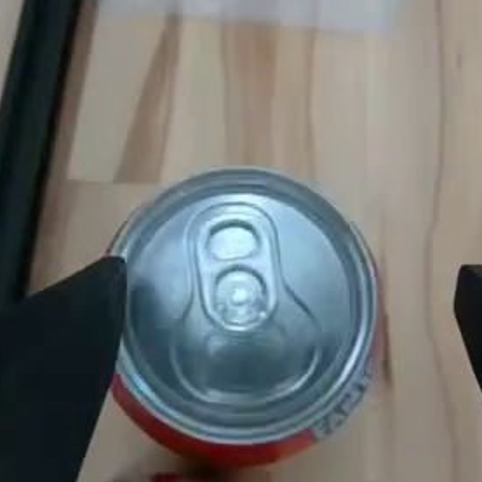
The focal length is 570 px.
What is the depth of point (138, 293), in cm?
11.2
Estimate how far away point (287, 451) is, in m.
0.112
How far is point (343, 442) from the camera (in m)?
0.215
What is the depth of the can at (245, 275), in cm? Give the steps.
Real span ~ 6.1 cm
Edges: (244, 167), (248, 465)
Span in the image = sqrt((248 - 244)**2 + (465 - 167)**2) = 298 px
Depth = focal length * real span / span in the image = 570 * 6.1 / 298 = 11.7 cm
